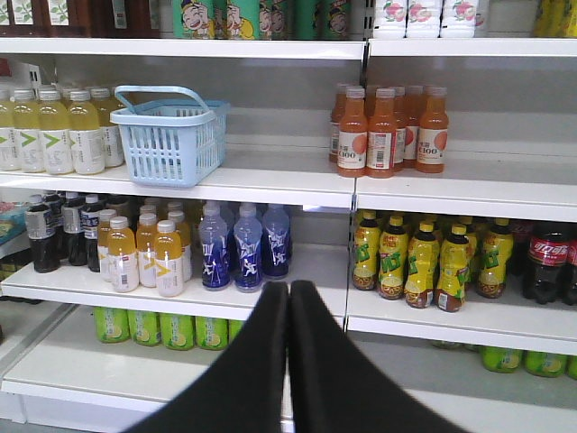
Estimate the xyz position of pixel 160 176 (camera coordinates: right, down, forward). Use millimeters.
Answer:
(-264, -58, 941)

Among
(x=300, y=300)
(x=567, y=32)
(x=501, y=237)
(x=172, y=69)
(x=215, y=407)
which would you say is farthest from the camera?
(x=172, y=69)

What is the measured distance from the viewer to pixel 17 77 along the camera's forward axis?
1331 millimetres

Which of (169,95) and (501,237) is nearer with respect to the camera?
(501,237)

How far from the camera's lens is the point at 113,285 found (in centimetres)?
110.8

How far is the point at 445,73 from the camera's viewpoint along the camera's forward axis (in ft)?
3.73

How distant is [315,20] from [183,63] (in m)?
0.40

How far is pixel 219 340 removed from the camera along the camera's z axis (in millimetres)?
1287

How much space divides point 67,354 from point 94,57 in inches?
33.51

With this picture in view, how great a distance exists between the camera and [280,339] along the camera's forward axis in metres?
0.09

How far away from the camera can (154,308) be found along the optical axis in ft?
3.58

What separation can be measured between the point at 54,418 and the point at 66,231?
508 millimetres

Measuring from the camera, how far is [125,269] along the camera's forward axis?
1089mm

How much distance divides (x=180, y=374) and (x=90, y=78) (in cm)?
87.8

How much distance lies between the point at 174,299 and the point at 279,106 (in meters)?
0.58

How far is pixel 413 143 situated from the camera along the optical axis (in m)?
1.08

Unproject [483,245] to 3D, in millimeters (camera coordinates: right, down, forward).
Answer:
(465, 98, 1051)

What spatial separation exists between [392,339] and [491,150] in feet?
1.99

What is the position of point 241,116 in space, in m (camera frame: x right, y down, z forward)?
(-0.126, -0.247, 1.263)

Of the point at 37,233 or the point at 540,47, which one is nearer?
the point at 540,47

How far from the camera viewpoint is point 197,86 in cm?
125.9

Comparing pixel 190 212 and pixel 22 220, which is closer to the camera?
pixel 190 212

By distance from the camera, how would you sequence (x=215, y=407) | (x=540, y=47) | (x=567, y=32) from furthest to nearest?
(x=567, y=32) → (x=540, y=47) → (x=215, y=407)
